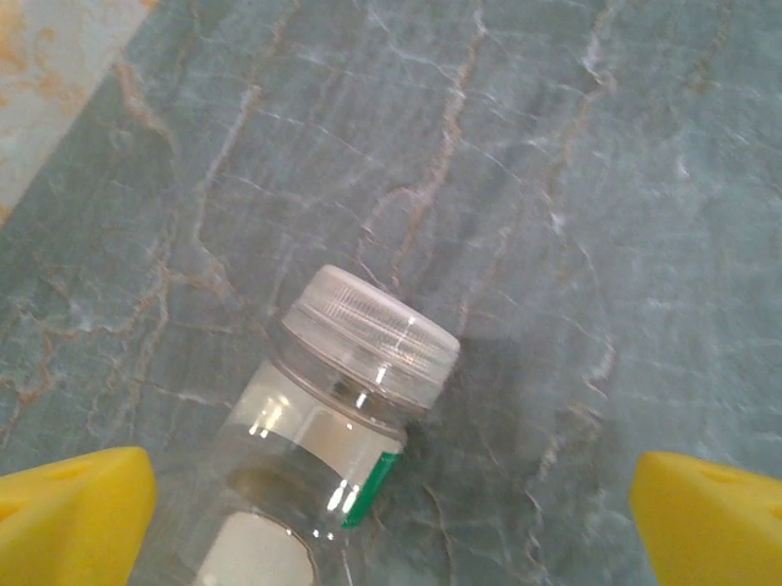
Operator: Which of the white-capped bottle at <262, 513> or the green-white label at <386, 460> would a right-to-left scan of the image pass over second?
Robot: the white-capped bottle
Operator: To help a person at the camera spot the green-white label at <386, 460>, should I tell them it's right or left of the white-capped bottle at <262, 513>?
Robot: right
